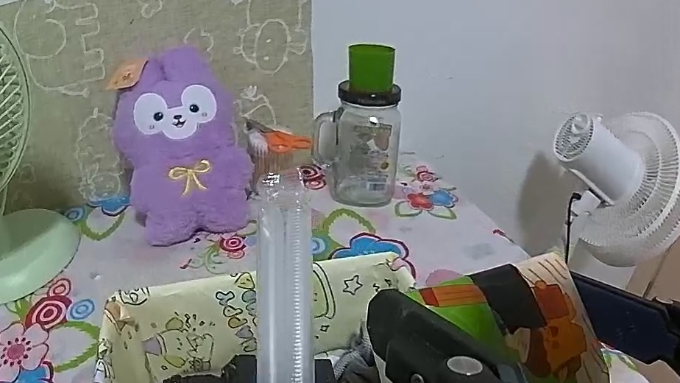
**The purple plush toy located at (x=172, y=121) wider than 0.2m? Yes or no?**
No.

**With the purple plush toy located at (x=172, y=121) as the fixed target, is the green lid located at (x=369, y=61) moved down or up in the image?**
down

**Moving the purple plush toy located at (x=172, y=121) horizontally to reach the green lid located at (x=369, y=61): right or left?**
right

